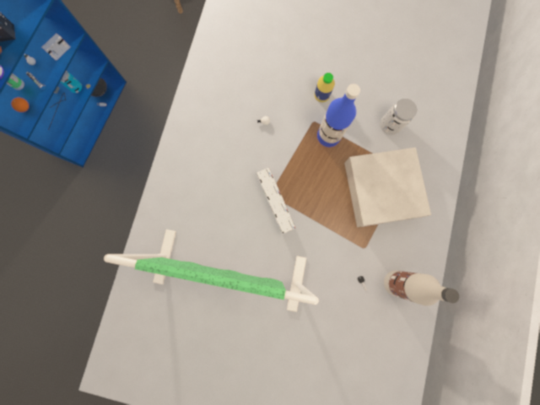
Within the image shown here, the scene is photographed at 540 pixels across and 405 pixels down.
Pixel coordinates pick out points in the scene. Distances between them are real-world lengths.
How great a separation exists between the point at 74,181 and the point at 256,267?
137.8 centimetres

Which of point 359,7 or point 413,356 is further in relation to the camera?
point 359,7

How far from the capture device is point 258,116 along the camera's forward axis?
1068 millimetres

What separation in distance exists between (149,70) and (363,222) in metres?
1.627

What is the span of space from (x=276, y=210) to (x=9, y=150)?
5.760 ft

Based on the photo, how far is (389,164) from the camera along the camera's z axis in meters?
0.979

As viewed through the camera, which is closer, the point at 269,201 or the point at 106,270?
the point at 269,201

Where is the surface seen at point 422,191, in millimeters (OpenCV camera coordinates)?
(448, -31, 967)

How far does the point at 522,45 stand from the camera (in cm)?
102.5

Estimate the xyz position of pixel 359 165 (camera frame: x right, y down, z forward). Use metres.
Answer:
(0.267, -0.109, 0.977)

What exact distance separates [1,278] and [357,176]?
1918mm

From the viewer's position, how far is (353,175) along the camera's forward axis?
0.972 meters

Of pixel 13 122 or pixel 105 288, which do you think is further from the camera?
pixel 105 288

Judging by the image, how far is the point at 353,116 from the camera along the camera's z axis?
33.97 inches

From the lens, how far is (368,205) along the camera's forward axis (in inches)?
37.74

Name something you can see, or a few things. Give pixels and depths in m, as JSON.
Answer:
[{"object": "box", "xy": [386, 187], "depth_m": 0.968}, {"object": "bottle", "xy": [324, 88], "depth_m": 0.996}, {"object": "jar", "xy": [398, 116], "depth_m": 0.946}]

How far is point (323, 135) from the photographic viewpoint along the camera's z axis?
99.0 cm

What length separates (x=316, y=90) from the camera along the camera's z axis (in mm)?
1035
